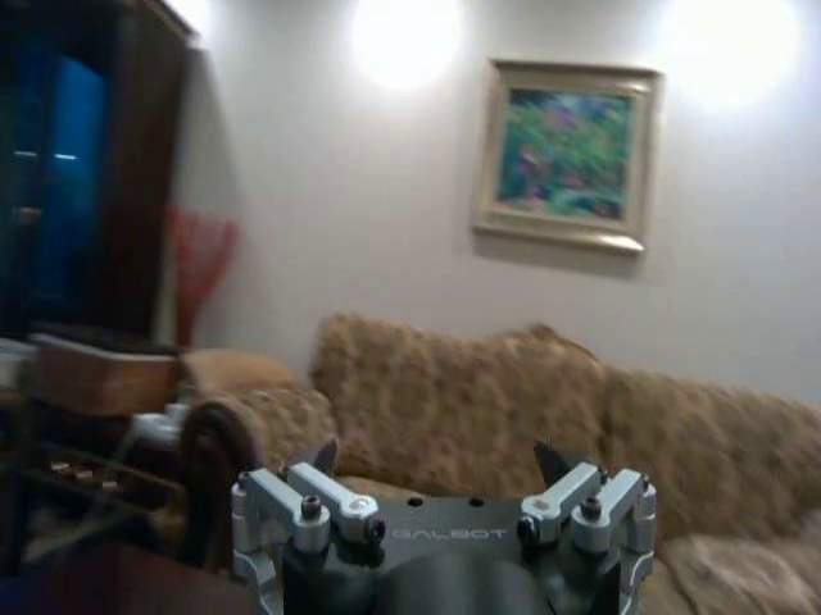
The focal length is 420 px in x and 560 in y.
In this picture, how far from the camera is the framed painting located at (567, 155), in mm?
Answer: Roughly 2026mm from the viewpoint.
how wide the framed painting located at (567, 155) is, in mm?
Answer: Probably around 777mm.
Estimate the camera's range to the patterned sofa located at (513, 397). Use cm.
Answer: It's about 171cm away.
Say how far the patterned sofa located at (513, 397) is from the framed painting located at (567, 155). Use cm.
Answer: roughly 96cm
